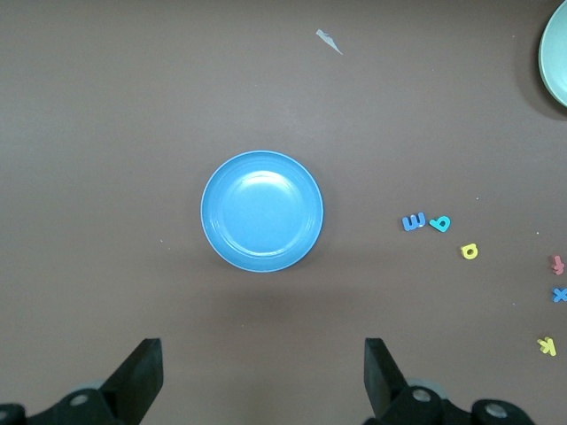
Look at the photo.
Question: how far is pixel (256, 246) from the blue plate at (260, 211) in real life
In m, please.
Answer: 0.060

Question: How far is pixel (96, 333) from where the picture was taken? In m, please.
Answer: 0.603

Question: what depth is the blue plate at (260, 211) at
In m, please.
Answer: 0.568

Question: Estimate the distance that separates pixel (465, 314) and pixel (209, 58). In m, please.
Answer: 0.612

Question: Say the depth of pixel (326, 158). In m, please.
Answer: 0.568

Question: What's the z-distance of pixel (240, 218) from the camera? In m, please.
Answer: 0.569

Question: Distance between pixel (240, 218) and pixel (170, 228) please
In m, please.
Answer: 0.123

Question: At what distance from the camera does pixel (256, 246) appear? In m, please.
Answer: 0.574

